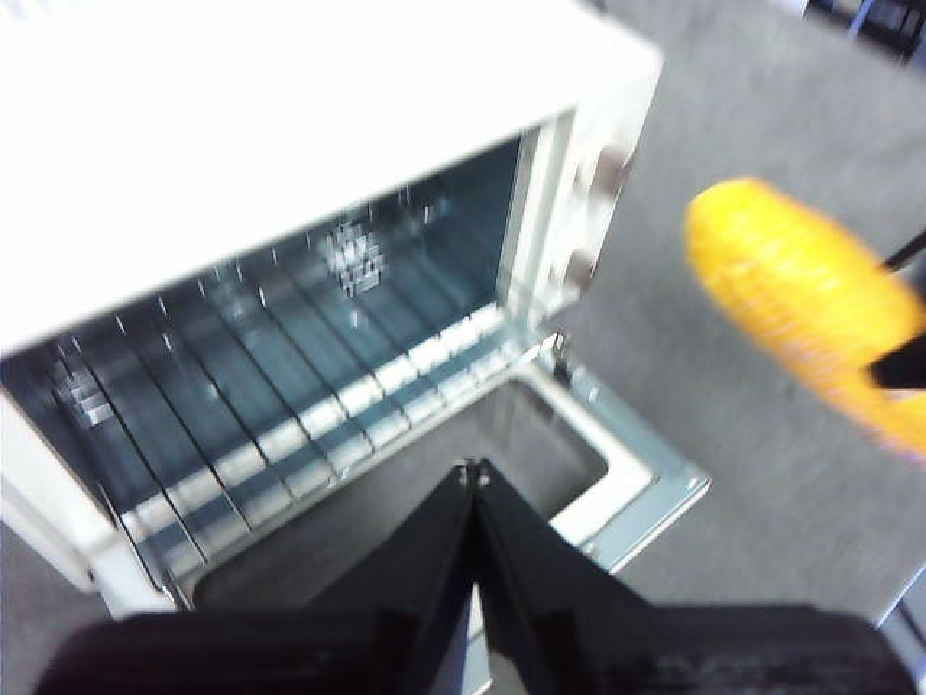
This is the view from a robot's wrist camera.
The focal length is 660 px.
How much left-right adjustment before the fingers are lined up with the corn (millimeters)? Return JSON. Count right as positive.
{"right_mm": 112}
Determine if the end effector, advanced 150 mm along its pointing direction, would still be short of the corn. Return JSON.
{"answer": false}
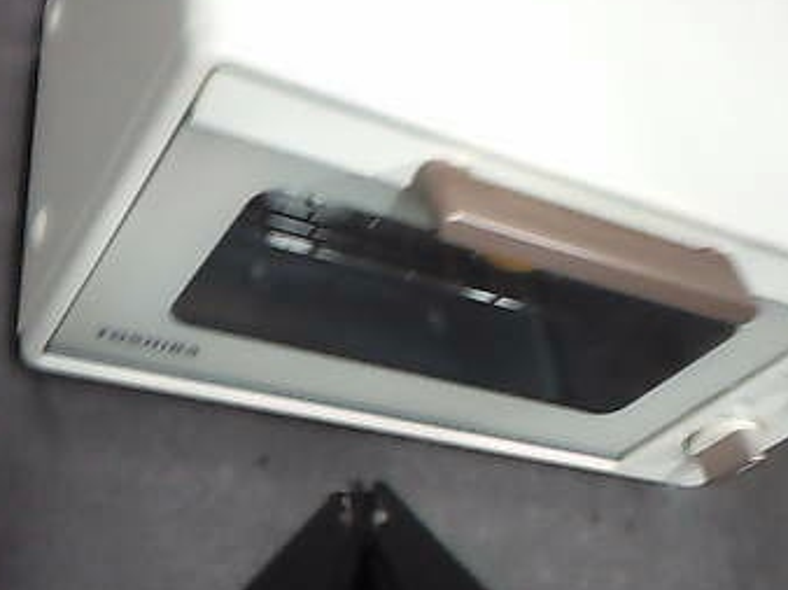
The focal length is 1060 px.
How much left-right adjustment before the fingers are lined up with the oven (millimeters)? Return JSON. Positive means right.
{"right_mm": 38}
Determine if the end effector, advanced 90 mm along its pointing direction, would still be short of the oven. Return JSON.
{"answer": true}
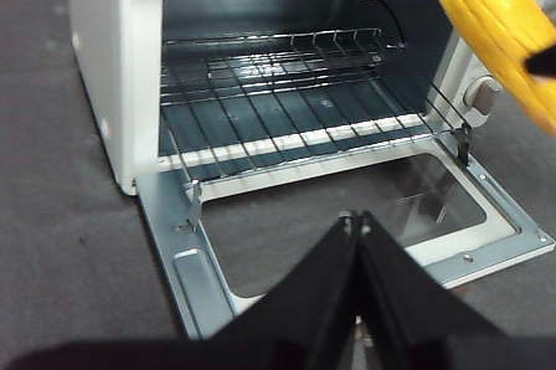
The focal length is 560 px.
How much left-right adjustment before the fingers are lined up with the corn at pixel (515, 41) (millimeters)? Return JSON. Count right as positive.
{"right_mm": 79}
Determine if the end effector, advanced 70 mm along its pointing direction, would still be short of the corn at pixel (515, 41). Return JSON.
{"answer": true}
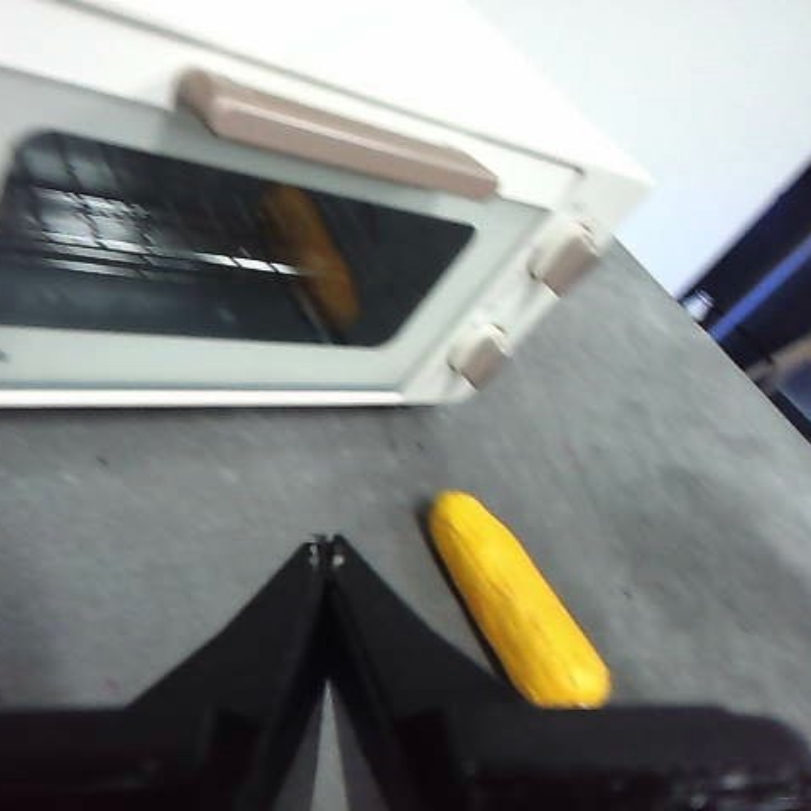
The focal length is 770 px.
How much left-right adjustment before the fingers are lined up with the corn (millimeters)? Return JSON. Use signs: + is right.
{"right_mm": 92}
Determine if the end effector, advanced 100 mm along its pointing direction, would still be short of the corn. Return JSON.
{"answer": true}
